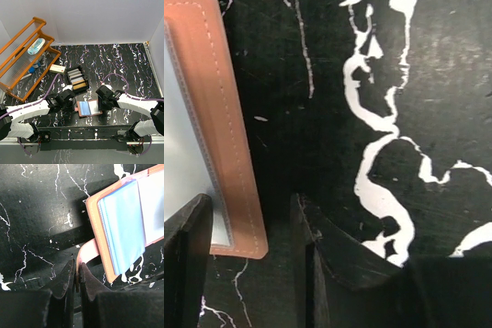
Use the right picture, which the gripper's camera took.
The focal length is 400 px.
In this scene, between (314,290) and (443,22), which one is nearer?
(314,290)

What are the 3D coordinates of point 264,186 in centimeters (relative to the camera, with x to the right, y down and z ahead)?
(-2.5, 0.9, 15.1)

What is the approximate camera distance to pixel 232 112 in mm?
131

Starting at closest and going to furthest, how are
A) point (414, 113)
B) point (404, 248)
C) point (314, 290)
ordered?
point (314, 290) < point (414, 113) < point (404, 248)

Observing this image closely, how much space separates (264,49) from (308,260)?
6.8cm

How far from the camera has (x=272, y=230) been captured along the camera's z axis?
0.16 m

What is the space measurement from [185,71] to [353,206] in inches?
3.08

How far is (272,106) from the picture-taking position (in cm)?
13.3

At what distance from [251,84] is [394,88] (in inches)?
1.81

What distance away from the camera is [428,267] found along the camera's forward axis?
0.118 feet

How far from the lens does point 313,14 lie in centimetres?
11.8

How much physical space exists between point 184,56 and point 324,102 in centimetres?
4.7

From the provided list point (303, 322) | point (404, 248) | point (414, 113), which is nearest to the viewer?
point (303, 322)

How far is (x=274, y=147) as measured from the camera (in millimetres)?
142

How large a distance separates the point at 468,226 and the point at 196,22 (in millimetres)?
120

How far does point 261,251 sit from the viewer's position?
0.17 m

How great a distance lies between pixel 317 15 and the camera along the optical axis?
11.8 cm

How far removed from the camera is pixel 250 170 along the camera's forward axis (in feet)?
0.47

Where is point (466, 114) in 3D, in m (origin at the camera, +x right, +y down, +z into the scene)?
(0.043, -0.016, 0.133)

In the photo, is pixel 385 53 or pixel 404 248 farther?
pixel 404 248

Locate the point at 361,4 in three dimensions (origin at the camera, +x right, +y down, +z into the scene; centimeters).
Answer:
(0.9, -4.6, 11.6)

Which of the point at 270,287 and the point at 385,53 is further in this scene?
the point at 270,287
